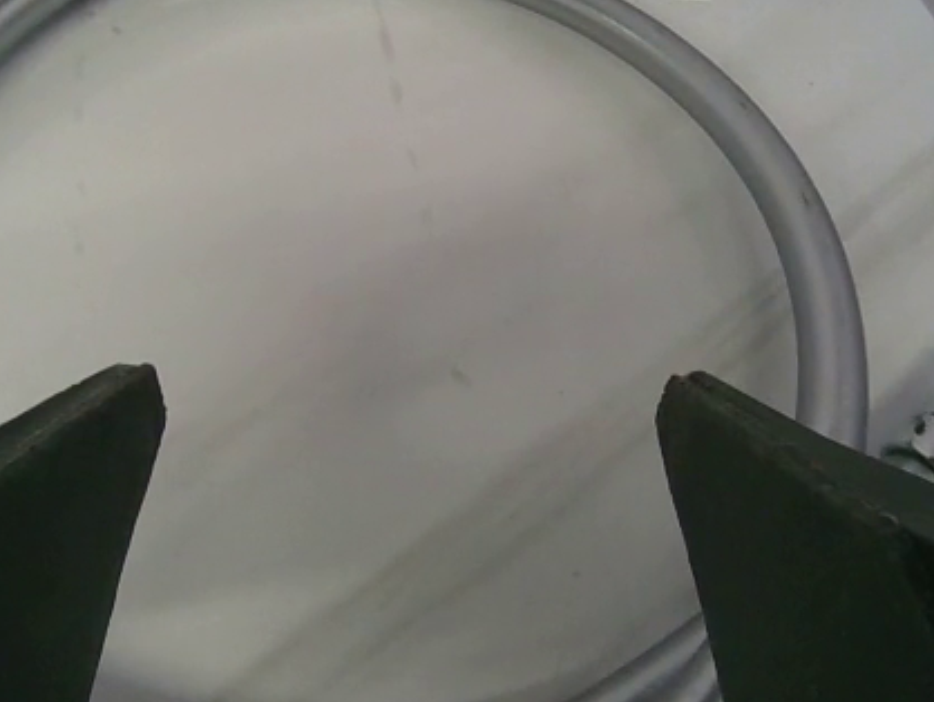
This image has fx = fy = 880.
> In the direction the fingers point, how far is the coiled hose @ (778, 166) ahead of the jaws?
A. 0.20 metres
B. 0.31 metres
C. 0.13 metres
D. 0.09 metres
D
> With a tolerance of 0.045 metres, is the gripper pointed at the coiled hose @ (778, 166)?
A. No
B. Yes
A
